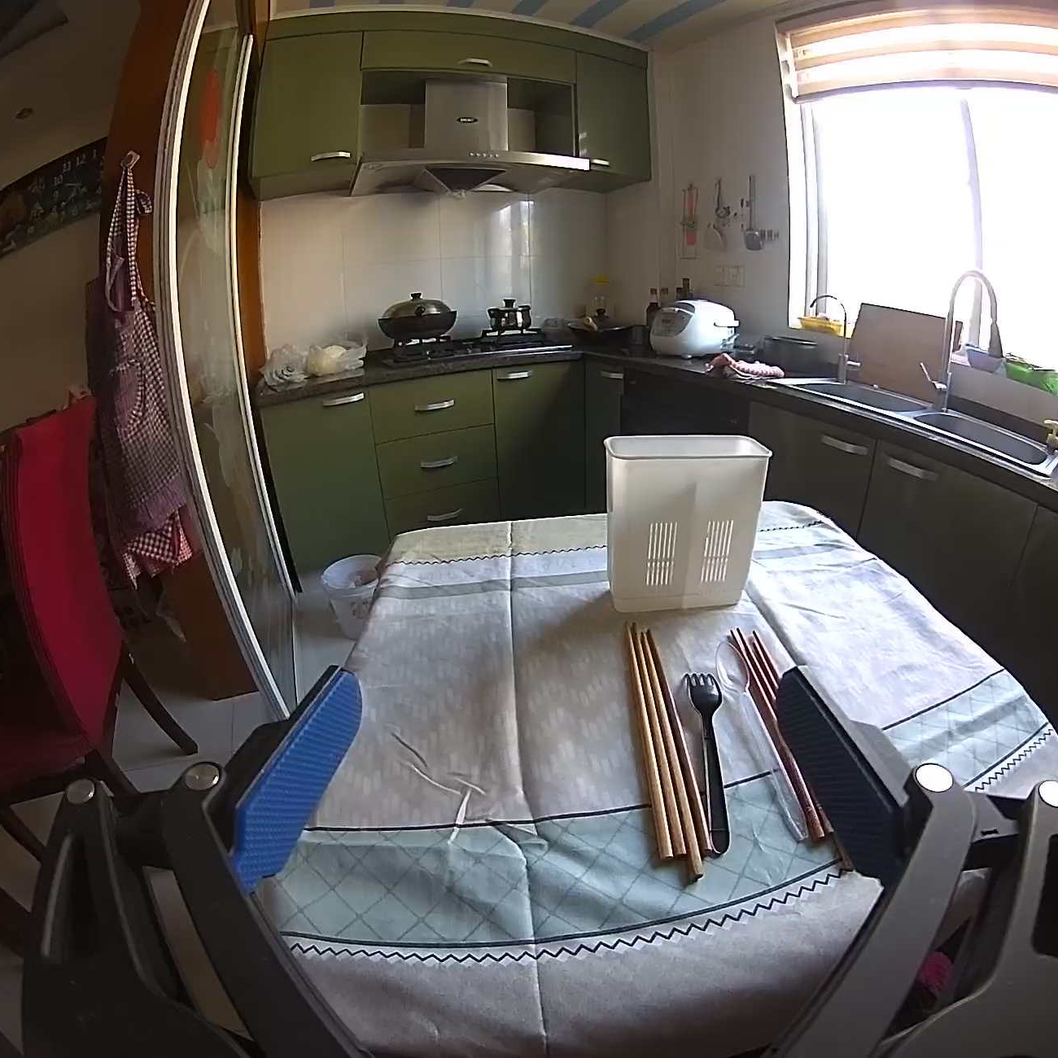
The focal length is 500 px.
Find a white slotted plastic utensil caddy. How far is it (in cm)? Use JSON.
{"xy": [681, 494], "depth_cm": 41.6}
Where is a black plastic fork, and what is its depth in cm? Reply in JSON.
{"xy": [703, 692], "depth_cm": 35.7}
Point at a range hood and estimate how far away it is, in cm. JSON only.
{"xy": [464, 155], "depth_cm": 147.7}
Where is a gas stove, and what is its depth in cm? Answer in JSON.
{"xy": [418, 351], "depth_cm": 187.2}
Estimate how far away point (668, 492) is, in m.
0.41
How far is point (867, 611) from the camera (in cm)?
45.2
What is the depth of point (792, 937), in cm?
18.4
